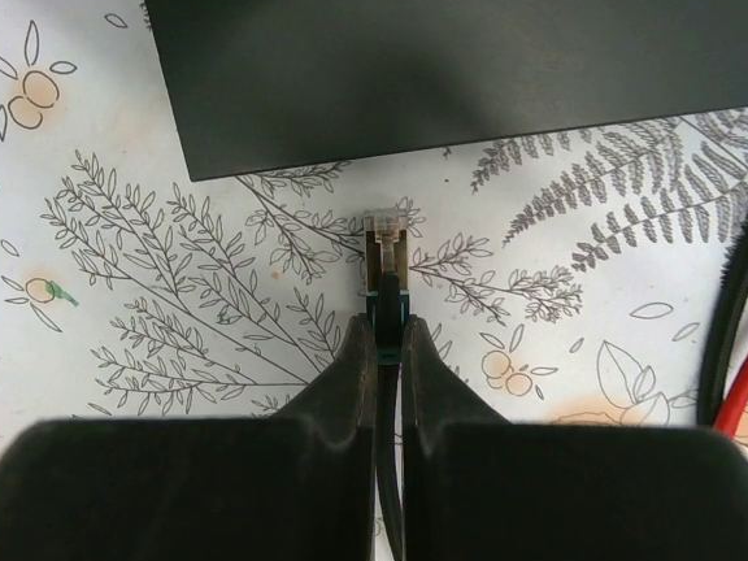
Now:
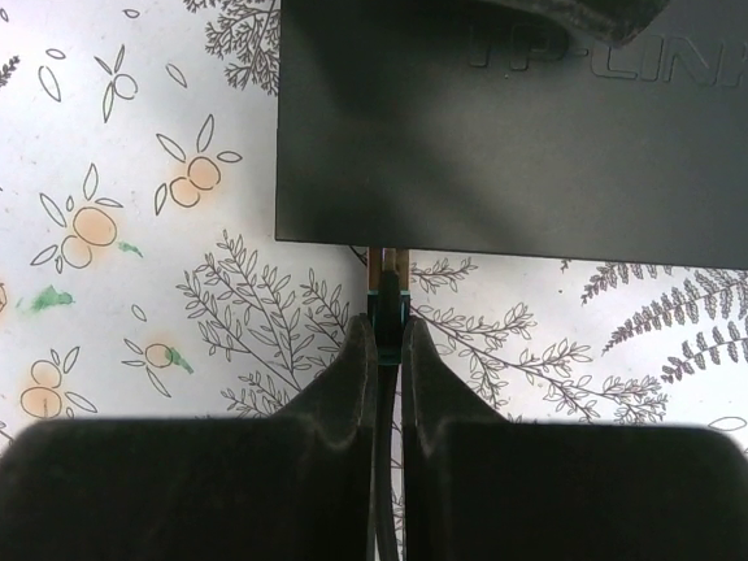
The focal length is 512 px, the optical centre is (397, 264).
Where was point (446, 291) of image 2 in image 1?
[320, 193]
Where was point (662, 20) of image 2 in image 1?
out of view
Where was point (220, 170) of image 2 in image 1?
[56, 84]
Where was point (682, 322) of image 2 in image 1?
[588, 203]
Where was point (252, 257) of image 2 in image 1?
[111, 177]
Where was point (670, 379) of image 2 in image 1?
[582, 268]
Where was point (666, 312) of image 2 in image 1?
[569, 193]
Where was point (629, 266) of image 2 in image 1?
[520, 144]
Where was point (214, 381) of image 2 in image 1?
[101, 311]
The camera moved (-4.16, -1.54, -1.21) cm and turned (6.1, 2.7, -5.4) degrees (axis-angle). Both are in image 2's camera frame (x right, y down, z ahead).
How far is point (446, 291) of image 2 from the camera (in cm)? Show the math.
In image 1: (320, 193)
Lens distortion: small
With the camera's turn undone = (320, 193) rotated by (-6.1, -2.7, 5.4) degrees = (301, 240)
Parallax in x = 301 - 446 = -145 px
Pixels from centre = 301 - 397 = -96 px
Depth = (focal length · move right - pixels from centre · move ahead) / parallax = (512 · (-4.16) - (-96) · (-1.21)) / (-145) = (-2129.92 - 116.16) / (-145) = -2246.08 / (-145) = 15.5 cm
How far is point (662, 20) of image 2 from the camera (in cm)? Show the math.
In image 1: out of view, so can't triangulate
Estimated depth ≈ 11.7 cm
